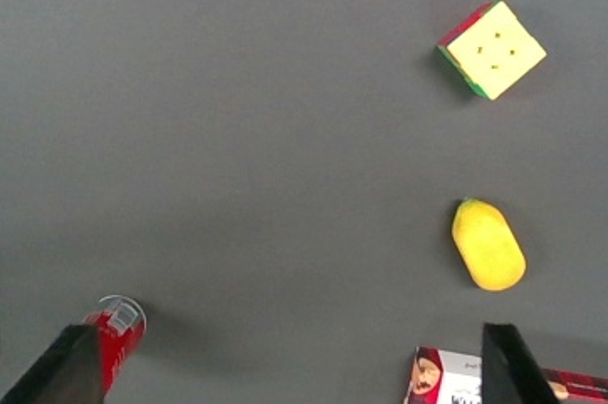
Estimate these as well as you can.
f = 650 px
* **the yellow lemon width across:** 4.4 centimetres
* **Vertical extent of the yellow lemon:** 5.1 centimetres
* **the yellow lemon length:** 8.1 centimetres
